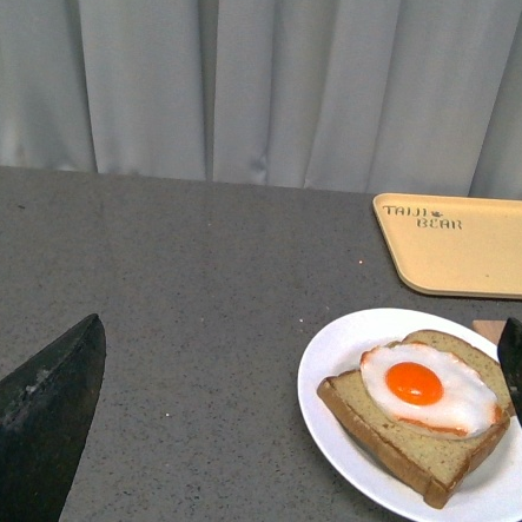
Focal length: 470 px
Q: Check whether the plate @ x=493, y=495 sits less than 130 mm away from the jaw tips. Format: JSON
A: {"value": false}
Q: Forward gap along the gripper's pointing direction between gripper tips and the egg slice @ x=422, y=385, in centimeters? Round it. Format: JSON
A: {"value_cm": 18}
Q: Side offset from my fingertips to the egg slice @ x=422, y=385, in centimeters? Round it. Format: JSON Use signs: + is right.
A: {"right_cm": 12}
